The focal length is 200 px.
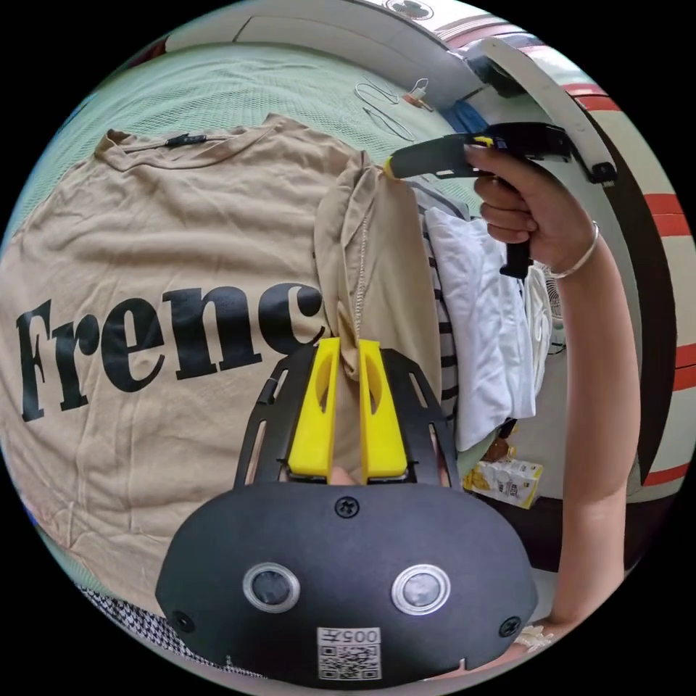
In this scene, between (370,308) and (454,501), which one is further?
(370,308)

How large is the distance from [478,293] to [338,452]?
367mm

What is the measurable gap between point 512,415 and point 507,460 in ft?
5.548

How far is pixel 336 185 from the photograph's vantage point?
10.15 inches

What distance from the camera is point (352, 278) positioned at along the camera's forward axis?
26.3 cm

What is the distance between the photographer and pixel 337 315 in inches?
9.97

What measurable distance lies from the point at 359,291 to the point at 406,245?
0.104m

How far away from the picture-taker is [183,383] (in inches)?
6.96

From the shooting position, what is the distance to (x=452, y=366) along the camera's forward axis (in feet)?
1.031

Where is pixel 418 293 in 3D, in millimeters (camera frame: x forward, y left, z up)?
(270, -93, 86)

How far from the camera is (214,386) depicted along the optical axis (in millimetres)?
196

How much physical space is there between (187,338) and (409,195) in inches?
14.20

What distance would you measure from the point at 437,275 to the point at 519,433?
195.3 centimetres

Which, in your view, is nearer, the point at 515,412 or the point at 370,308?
the point at 370,308

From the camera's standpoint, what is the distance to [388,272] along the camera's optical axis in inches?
10.82

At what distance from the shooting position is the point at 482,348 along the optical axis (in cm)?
35.2

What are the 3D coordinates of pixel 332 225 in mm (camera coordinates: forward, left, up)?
(257, 28, 183)

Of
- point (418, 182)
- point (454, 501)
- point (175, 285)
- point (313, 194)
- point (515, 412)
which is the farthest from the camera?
point (515, 412)

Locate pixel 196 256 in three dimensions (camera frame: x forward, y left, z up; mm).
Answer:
(176, 179, 113)

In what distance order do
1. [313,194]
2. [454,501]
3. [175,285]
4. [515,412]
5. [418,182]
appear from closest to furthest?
[454,501] < [175,285] < [313,194] < [418,182] < [515,412]

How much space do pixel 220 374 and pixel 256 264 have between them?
0.135 meters

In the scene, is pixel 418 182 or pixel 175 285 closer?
pixel 175 285

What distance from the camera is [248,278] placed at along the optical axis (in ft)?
0.690
